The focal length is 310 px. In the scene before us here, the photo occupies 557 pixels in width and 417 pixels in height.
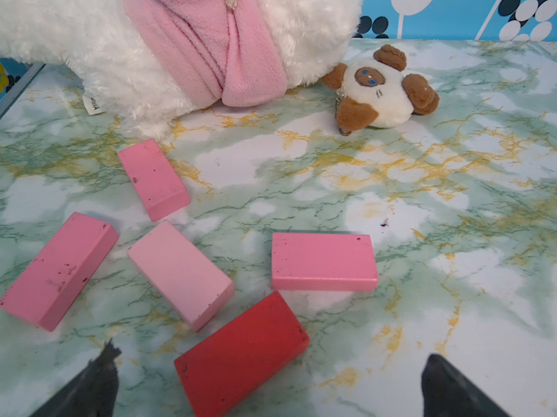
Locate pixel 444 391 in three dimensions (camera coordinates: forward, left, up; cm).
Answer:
(8.7, -4.4, -4.6)

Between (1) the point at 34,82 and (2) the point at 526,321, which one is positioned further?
(1) the point at 34,82

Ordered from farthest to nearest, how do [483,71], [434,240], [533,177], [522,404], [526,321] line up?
[483,71] → [533,177] → [434,240] → [526,321] → [522,404]

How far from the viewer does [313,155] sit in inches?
10.21

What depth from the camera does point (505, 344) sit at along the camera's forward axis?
0.594 ft

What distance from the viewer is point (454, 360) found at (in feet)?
0.577

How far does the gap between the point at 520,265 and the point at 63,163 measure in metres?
0.335

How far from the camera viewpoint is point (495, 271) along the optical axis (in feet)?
0.684

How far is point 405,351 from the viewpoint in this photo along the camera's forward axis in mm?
175

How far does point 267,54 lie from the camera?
217 mm

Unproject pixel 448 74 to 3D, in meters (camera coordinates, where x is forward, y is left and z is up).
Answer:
(0.346, -0.185, 0.138)

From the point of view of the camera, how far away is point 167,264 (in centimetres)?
17.8

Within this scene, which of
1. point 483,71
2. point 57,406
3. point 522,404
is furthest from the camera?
point 483,71

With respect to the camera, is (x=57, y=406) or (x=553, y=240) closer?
(x=57, y=406)

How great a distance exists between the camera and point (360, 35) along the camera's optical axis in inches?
16.69

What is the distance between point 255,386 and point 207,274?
5.9 centimetres

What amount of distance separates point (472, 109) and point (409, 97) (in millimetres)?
88

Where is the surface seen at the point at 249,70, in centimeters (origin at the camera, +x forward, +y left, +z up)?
(22.2, 2.1, 9.4)

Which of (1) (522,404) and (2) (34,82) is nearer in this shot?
(1) (522,404)

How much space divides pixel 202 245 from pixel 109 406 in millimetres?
115

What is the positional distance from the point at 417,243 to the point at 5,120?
354 millimetres

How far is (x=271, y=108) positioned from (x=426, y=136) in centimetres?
14.2

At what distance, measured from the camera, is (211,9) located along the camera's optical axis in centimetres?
19.4
